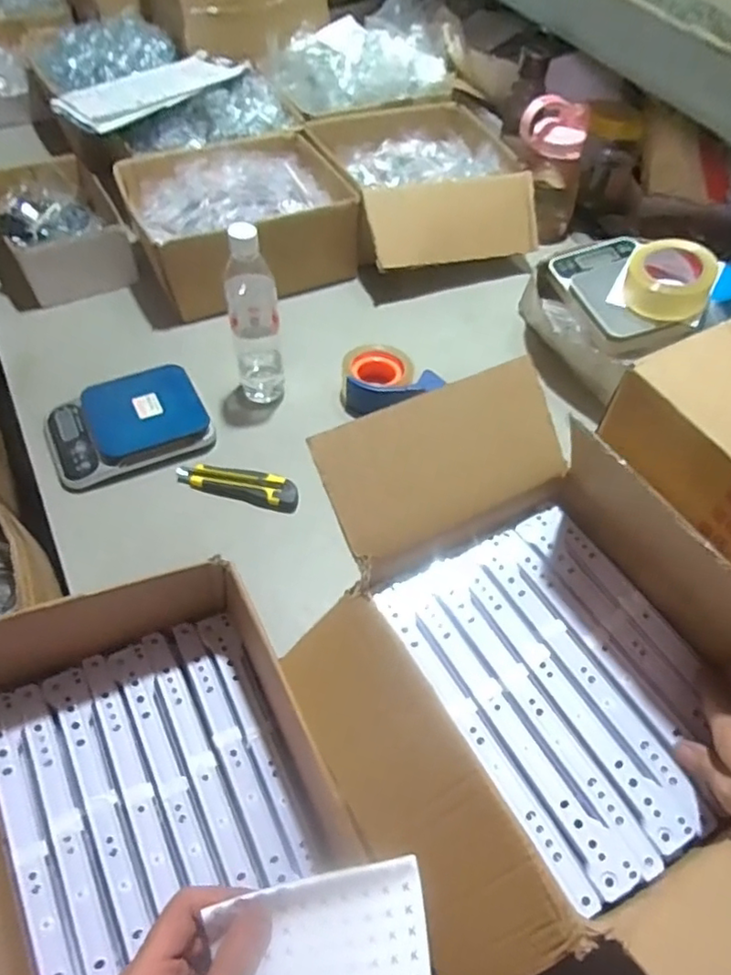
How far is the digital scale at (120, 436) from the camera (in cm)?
76.6
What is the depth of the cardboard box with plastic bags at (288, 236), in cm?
95.4
